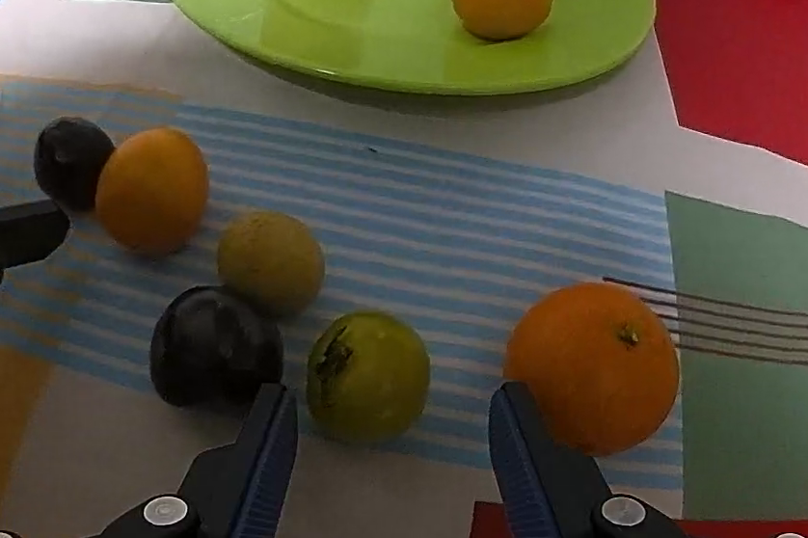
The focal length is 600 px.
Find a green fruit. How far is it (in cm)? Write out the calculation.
Pixel: (370, 369)
Edges: (367, 311), (367, 443)
Apparent span = 443 - 311 = 132 px
Actual span ≈ 2.8 cm
Depth = focal length × actual span / apparent span = 600 × 2.8 / 132 = 12.7 cm
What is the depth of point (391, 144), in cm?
18.7
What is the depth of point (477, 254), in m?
0.17
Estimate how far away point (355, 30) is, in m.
0.21
